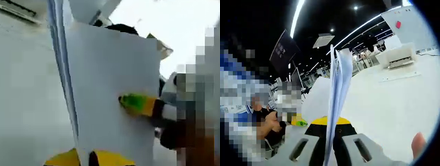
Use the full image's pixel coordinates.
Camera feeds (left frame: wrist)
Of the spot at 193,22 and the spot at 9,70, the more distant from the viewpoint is the spot at 193,22.
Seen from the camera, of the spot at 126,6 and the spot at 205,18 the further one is the spot at 126,6.
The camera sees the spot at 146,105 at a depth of 0.21 m.
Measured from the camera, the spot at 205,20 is 2.30 m away.
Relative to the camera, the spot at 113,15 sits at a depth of 3.12 m.
